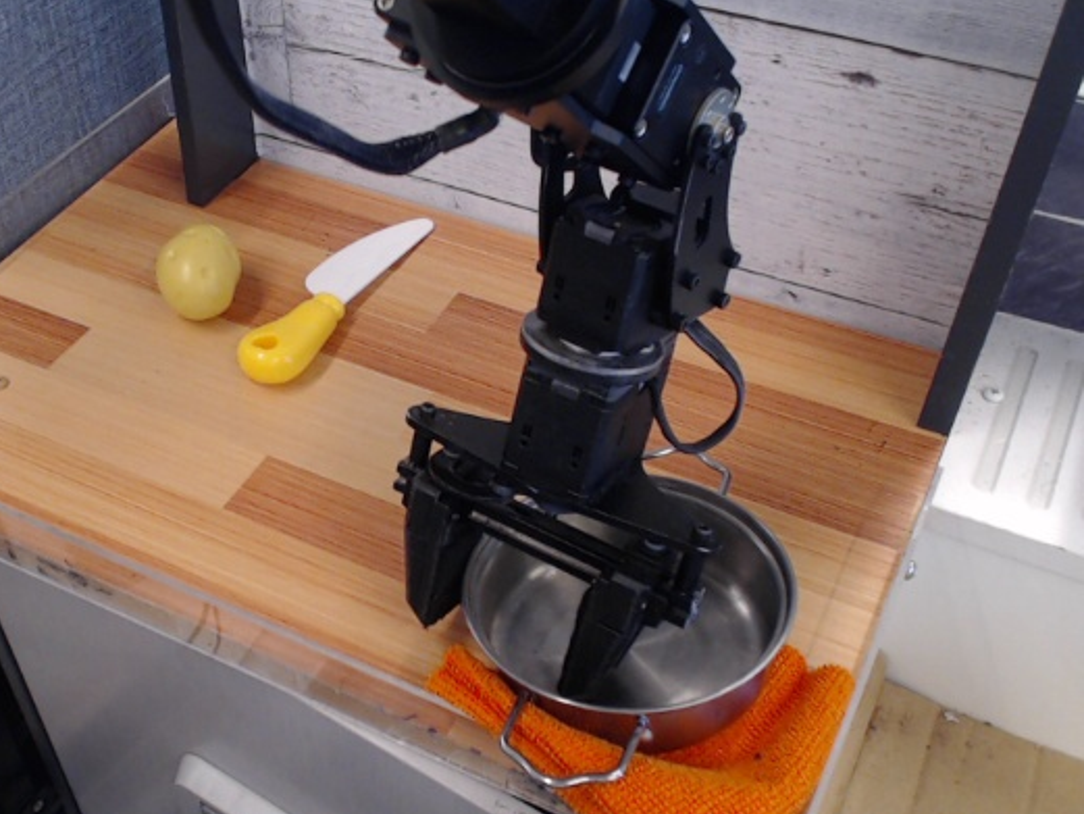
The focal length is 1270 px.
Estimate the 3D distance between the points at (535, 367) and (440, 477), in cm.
5.4
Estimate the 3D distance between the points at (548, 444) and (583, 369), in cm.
3.1
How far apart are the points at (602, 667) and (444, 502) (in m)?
0.07
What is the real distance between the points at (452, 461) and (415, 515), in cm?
2.0
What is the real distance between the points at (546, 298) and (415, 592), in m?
0.11
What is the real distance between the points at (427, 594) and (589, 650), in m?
0.06
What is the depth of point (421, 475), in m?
0.39
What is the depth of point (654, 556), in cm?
36.1
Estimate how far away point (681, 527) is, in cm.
35.6
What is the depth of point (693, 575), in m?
0.36
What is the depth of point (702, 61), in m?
0.29
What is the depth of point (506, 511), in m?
0.38
